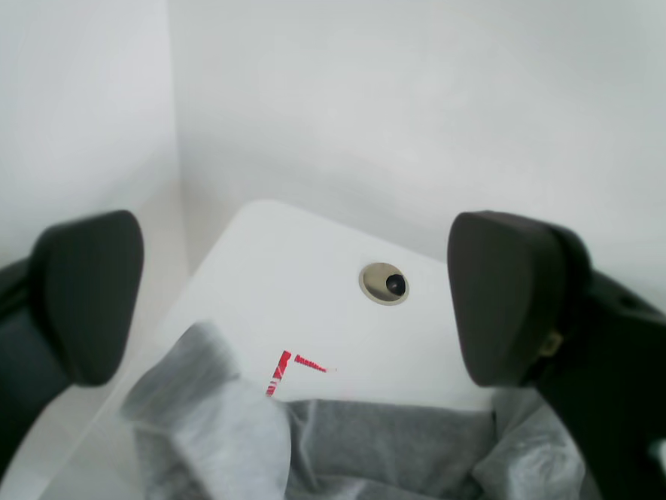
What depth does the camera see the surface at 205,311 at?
18.4 inches.
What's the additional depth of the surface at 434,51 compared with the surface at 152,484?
6.9 inches.
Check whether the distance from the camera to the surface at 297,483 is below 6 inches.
No.
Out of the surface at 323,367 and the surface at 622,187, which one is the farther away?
The surface at 622,187.
